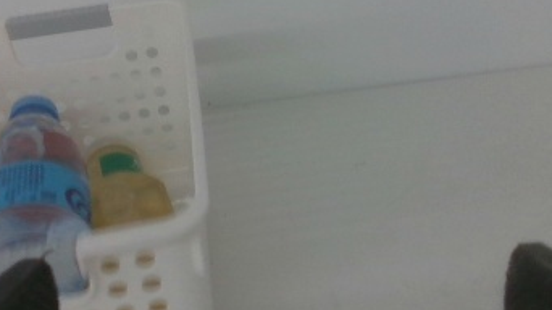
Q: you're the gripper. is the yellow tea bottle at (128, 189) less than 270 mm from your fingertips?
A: no
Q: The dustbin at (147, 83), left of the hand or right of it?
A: left
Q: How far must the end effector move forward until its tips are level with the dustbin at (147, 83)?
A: around 405 mm
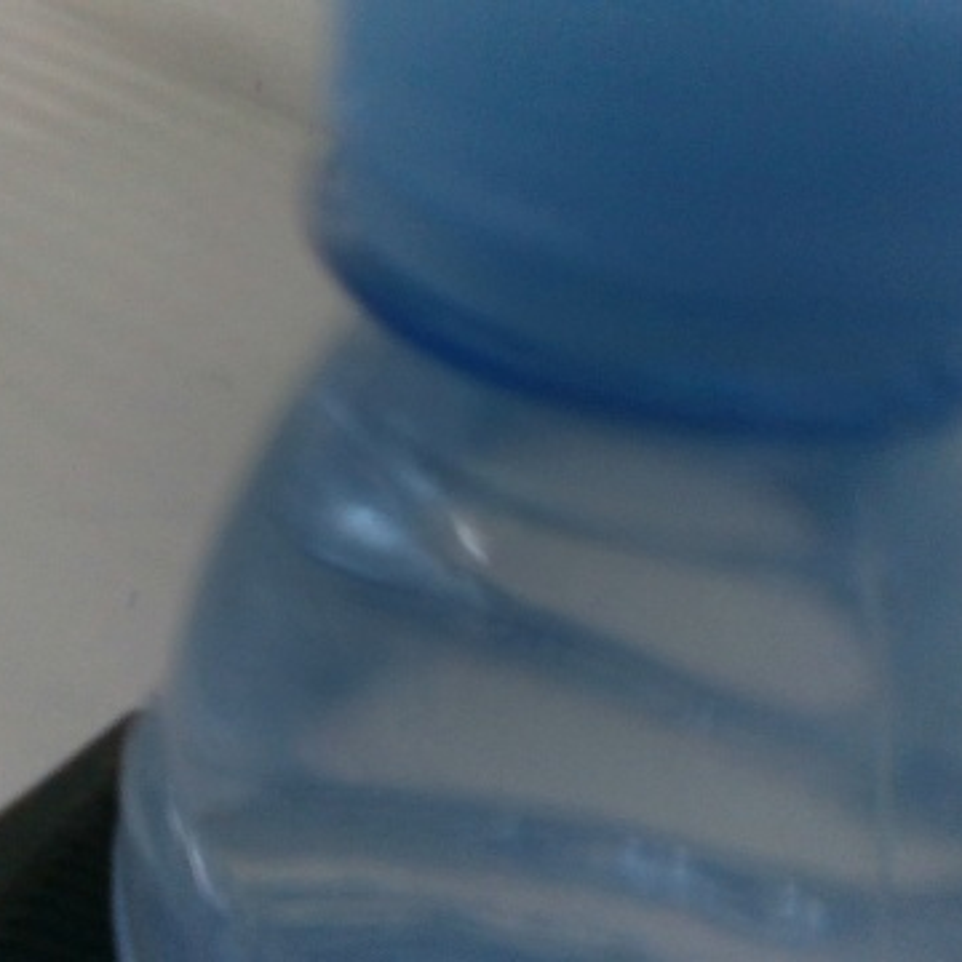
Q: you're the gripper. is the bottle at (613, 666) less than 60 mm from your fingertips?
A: no
